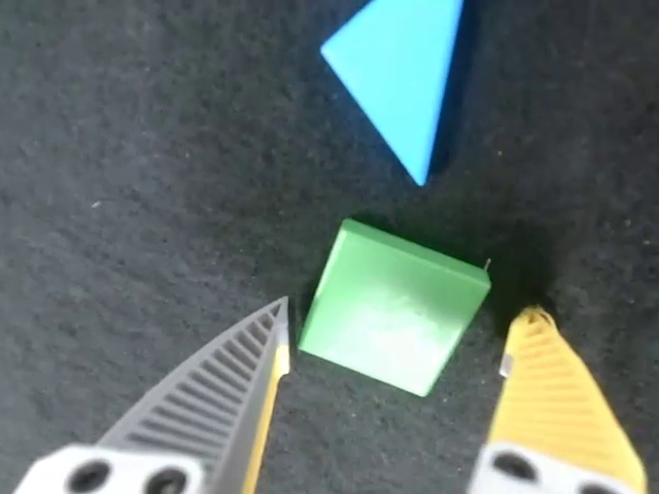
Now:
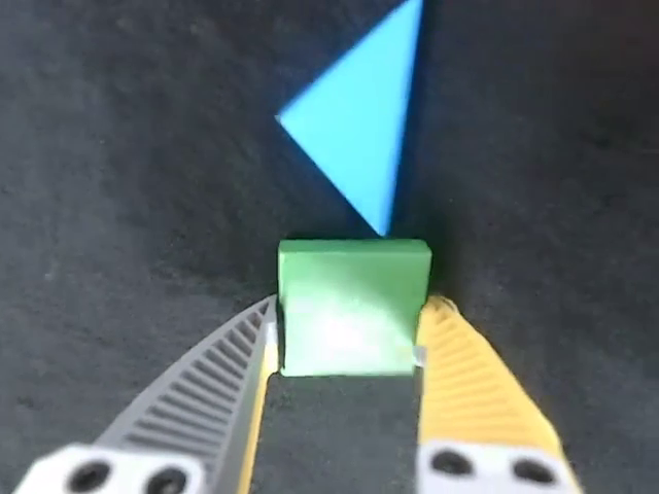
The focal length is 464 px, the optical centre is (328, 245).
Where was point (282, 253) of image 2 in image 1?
moved
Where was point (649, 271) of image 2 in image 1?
out of view
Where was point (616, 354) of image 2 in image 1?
out of view
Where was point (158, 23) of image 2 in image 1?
out of view
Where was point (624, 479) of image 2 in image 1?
out of view
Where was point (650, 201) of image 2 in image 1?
out of view
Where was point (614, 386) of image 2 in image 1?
out of view
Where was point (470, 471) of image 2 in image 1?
on the gripper
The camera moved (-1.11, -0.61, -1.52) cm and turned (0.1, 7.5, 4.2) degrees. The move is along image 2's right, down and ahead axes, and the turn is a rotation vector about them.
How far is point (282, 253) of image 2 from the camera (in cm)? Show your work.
Match in image 1: it moved, so can't triangulate
Estimated depth ≈ 11.7 cm
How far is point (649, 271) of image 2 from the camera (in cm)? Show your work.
Match in image 1: out of view, so can't triangulate
Estimated depth ≈ 12.1 cm
